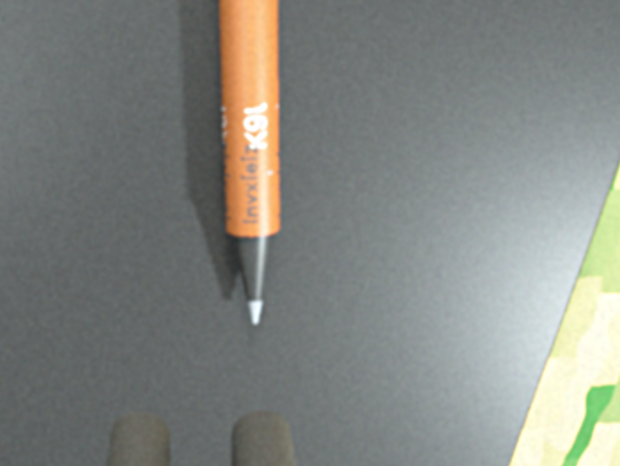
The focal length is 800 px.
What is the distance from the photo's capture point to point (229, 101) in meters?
0.190

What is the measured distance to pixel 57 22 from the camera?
0.187m

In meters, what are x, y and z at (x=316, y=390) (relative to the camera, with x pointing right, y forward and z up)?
(0.002, 0.229, -0.045)

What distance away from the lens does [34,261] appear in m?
0.202

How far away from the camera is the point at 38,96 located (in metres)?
0.191

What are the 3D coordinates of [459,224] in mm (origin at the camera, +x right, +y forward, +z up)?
(40, 223, 2)

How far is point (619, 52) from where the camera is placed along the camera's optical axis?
8.61 inches

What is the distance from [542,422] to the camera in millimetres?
1043

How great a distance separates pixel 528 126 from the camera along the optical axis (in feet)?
0.720

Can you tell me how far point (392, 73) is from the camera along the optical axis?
0.208m
